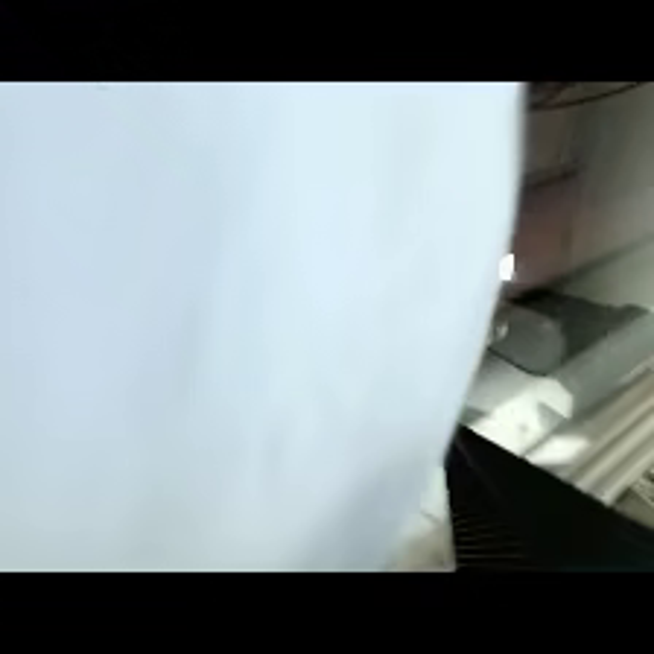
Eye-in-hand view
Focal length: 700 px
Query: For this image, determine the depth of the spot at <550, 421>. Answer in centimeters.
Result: The spot at <550, 421> sits about 30.2 cm away.
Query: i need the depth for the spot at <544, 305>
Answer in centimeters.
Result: It's roughly 28.7 cm from the lens.
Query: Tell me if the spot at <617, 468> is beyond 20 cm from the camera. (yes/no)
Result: yes
